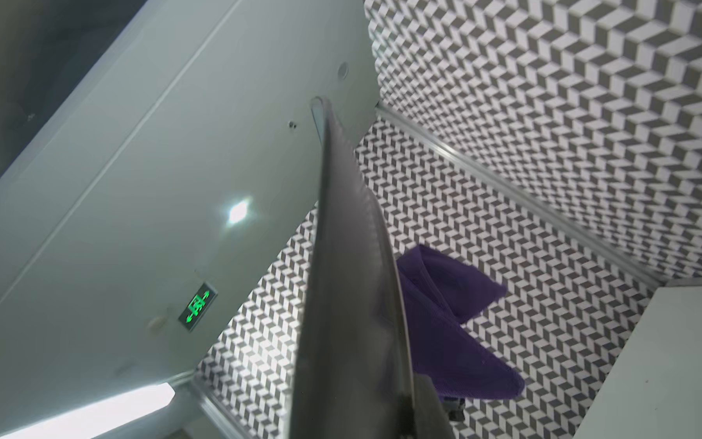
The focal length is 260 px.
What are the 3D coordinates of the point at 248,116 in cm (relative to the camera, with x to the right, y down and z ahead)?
(-20.3, -19.0, 54.9)

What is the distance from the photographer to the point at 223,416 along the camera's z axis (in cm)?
8.0

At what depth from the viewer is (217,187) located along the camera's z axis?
1.894 feet

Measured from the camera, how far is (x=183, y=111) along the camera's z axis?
0.461 meters

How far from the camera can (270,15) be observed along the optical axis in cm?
48.3

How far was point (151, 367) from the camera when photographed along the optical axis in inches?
26.94

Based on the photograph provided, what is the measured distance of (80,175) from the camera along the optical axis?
0.409 meters

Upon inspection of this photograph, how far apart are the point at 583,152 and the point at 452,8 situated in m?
0.347

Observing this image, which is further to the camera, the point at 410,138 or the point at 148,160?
the point at 410,138

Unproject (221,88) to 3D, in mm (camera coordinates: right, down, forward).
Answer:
(-224, -213, 486)

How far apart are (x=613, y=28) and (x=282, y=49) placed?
51.4cm

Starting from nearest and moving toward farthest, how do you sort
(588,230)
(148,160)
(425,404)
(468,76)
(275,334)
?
(425,404) < (148,160) < (468,76) < (588,230) < (275,334)

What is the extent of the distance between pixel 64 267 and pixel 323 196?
591 millimetres

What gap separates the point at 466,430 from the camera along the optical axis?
0.641 meters

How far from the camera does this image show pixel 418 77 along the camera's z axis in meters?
0.647

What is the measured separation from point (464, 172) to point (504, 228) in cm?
19.2

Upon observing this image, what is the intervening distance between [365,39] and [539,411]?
969 mm

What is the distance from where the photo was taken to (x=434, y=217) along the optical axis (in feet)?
2.541

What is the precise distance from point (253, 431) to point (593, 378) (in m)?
0.912

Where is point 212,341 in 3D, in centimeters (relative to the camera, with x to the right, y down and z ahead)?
(-42.1, 35.1, 81.9)

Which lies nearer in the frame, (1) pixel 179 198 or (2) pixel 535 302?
(1) pixel 179 198

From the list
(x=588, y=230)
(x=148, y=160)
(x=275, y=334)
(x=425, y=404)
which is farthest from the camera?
(x=275, y=334)

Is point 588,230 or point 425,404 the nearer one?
point 425,404
